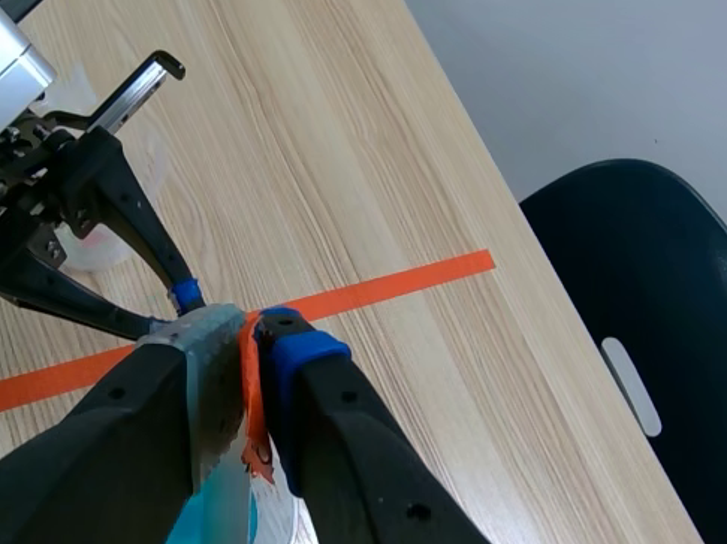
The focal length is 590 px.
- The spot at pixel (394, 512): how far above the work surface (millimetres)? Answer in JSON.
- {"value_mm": 333}
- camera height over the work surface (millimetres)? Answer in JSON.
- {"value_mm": 398}
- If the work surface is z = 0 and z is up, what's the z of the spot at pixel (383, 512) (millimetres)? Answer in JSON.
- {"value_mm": 332}
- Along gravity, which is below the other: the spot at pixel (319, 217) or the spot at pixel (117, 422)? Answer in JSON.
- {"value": "spot at pixel (319, 217)"}
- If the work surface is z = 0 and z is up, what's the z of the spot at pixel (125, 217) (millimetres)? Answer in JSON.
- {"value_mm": 195}
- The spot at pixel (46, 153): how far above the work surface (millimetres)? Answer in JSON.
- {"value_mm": 205}
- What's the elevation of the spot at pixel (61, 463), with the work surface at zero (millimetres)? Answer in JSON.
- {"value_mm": 319}
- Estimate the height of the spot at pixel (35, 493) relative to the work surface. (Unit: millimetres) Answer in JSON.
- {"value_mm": 323}
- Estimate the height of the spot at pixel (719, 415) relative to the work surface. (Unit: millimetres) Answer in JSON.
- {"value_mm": 16}
